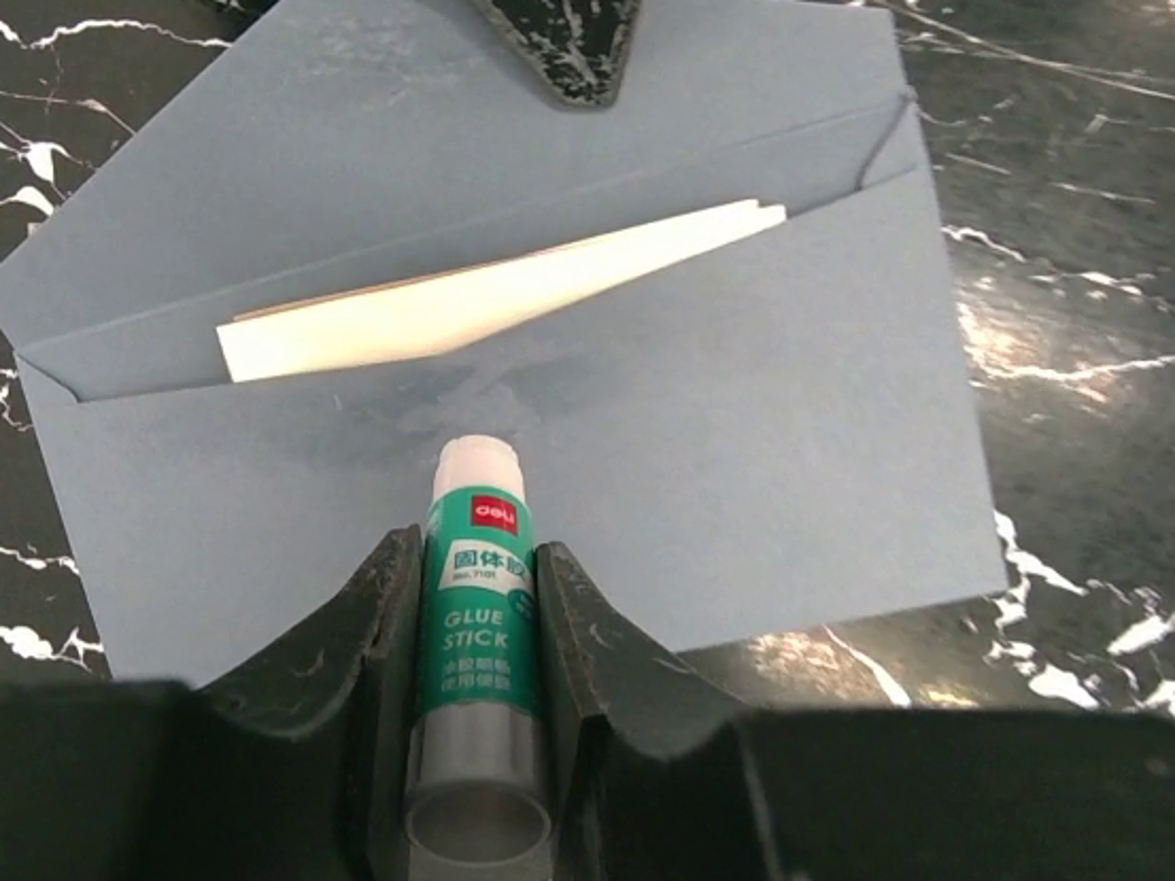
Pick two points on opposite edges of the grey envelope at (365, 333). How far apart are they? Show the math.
Physical size ≈ 22.2 cm
Endpoints: (28, 395), (937, 230)
Size in the image = √((937 − 28)² + (395 − 230)²) = 924 px
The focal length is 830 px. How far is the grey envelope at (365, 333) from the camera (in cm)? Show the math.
Depth = focal length × physical size ÷ size in the image = 830 × 22.2 ÷ 924 = 19.9 cm
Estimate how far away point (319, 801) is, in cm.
5.1
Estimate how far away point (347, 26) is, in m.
0.189
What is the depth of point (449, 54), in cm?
18.7
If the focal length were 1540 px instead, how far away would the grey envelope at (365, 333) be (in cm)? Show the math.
Depth = focal length × physical size ÷ size in the image = 1540 × 22.2 ÷ 924 = 37.0 cm
